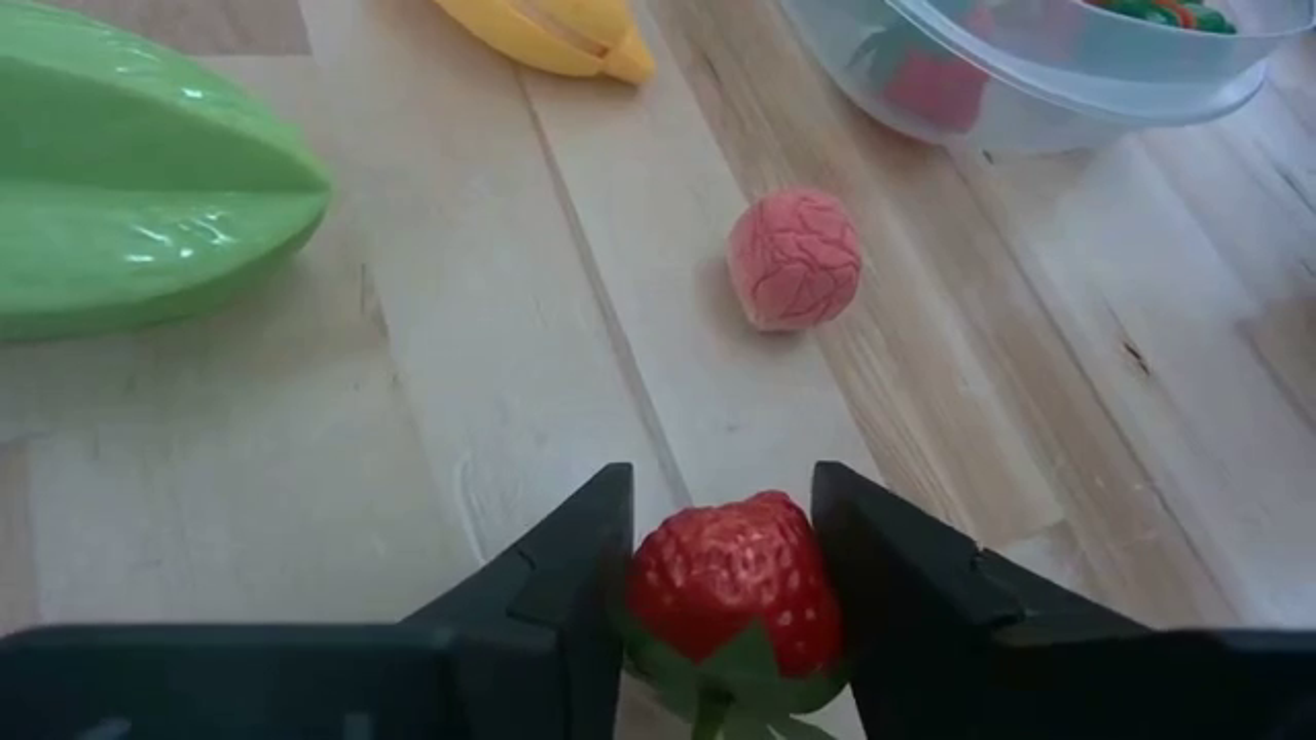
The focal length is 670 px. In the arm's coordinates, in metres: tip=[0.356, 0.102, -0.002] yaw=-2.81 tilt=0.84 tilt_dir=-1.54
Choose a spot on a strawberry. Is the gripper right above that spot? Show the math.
Strawberry: at (735, 586)
Where the gripper would land: (687, 512)
Error right in the image ≈ -0.007 m, ignoring height (the point only appears right of the landing spot because of the viewpoint)
Error up in the image ≈ -0.018 m
Image right, in the arm's axes = (cos(yaw), sin(yaw)) = (cos(-2.81), sin(-2.81)) = (-0.946, -0.326)
Image up, in the arm's axes = (-sin(yaw), cos(yaw)) = (0.326, -0.946)
Move = error right · image right + error up · image up = -0.007 · (-0.946, -0.326) + (-0.018) · (0.326, -0.946) = (0.001, 0.019) m
New position = tip + move = (0.356, 0.102) + (0.001, 0.019) = (0.357, 0.121) m
Distance to move = √(0.001² + 0.019²) = 0.019 m
Lined up (within 0.02 m)? 0.019 < 0.02, so yes
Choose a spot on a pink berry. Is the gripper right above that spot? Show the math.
Pink berry: at (794, 260)
Where the gripper would land: (687, 512)
Error right in the image ≈ 0.015 m
Error up in the image ≈ 0.046 m
Image right, in the arm's axes = (cos(yaw), sin(yaw)) = (cos(-2.81), sin(-2.81)) = (-0.946, -0.326)
Image up, in the arm's axes = (-sin(yaw), cos(yaw)) = (0.326, -0.946)
Move = error right · image right + error up · image up = 0.015 · (-0.946, -0.326) + 0.046 · (0.326, -0.946) = (0.001, -0.048) m
New position = tip + move = (0.356, 0.102) + (0.001, -0.048) = (0.357, 0.054) m
Distance to move = √(0.001² + (-0.048)²) = 0.048 m
Lined up (within 0.02 m)? 0.048 ≥ 0.02, so no
